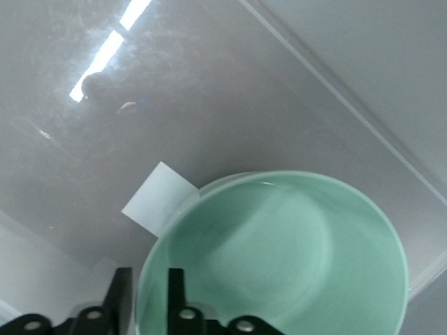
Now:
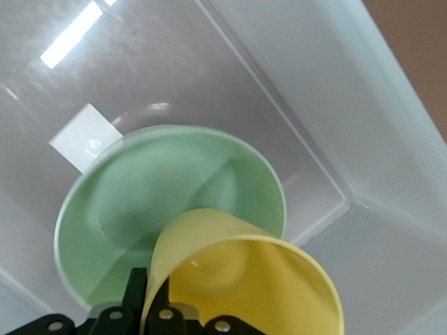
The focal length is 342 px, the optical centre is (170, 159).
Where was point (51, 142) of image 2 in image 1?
[123, 210]
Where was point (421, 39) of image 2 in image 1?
out of view
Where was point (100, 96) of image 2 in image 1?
[172, 151]
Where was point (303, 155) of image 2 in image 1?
[413, 184]
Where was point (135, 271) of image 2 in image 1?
on the gripper
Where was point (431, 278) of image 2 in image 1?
out of view
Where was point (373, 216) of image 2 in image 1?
out of view
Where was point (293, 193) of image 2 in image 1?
[405, 230]
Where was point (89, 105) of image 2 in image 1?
[161, 164]
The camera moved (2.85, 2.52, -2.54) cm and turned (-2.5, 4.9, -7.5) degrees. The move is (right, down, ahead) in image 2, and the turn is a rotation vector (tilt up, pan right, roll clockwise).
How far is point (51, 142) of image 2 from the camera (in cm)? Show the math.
Match in image 1: (123, 210)
Lens distortion: small
With the camera's turn undone = (123, 210) rotated by (2.5, -4.9, 7.5) degrees = (88, 187)
Disparity in y = 187 - 142 = 45 px
Pixels from centre = 187 - 159 = 28 px
Depth = (focal length * move down - pixels from centre * move ahead) / disparity = (342 * 2.52 - 28 * (-2.54)) / 45 = (861.84 - (-71.12)) / 45 = 932.96 / 45 = 20.7 cm
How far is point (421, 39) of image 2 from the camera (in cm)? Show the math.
Match in image 1: out of view, so can't triangulate
Depth by eye: about 21.6 cm
